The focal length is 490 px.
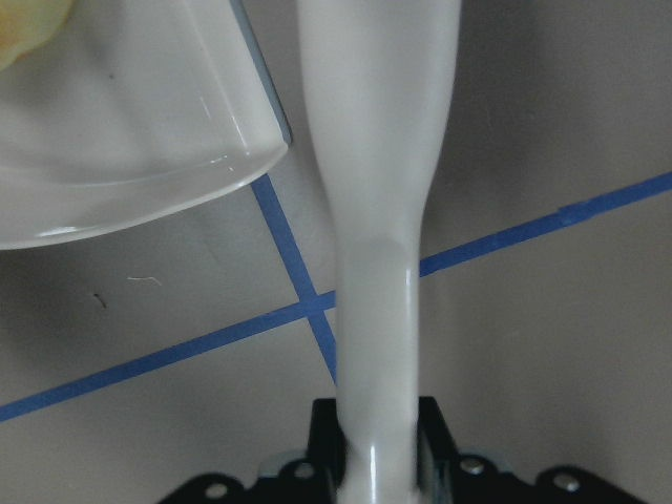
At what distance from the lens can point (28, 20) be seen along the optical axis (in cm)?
19.1

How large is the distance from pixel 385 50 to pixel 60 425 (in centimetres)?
27.7

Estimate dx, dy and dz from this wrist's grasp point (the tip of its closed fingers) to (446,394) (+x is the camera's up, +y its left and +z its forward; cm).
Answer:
(-2.6, -5.1, 12.7)

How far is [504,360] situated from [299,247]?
0.137 m

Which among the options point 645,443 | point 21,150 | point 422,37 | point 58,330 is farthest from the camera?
point 645,443

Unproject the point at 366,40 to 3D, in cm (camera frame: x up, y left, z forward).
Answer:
(5.2, -0.6, 12.0)

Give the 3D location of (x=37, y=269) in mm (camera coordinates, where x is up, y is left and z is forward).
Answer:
(-10, 152, 241)

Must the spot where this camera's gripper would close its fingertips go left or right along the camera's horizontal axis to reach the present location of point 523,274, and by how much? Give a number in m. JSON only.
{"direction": "right", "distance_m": 0.087}

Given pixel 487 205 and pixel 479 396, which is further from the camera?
pixel 479 396

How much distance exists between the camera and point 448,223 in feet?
0.811

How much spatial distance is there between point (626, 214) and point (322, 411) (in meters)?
0.198

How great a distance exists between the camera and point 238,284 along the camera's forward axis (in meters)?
0.252

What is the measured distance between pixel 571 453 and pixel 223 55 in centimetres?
31.0

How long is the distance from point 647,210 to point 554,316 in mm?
73

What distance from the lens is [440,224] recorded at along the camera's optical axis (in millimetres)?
247

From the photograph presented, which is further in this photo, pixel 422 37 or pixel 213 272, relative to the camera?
pixel 213 272

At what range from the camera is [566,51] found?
220 mm

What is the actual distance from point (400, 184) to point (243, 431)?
21.5 centimetres

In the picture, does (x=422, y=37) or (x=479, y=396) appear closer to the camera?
(x=422, y=37)

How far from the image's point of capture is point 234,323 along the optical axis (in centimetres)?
26.0

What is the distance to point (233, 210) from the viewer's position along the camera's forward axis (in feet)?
0.777

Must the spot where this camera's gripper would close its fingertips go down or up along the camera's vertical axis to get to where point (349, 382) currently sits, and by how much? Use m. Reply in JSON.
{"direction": "up", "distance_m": 0.023}

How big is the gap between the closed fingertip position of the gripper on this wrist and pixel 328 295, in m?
0.106

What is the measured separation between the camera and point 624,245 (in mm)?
259

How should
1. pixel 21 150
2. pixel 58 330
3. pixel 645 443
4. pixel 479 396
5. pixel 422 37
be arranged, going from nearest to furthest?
1. pixel 422 37
2. pixel 21 150
3. pixel 58 330
4. pixel 479 396
5. pixel 645 443

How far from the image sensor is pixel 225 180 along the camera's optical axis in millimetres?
231

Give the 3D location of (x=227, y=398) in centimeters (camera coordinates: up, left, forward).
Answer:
(-8.6, 6.6, 27.7)
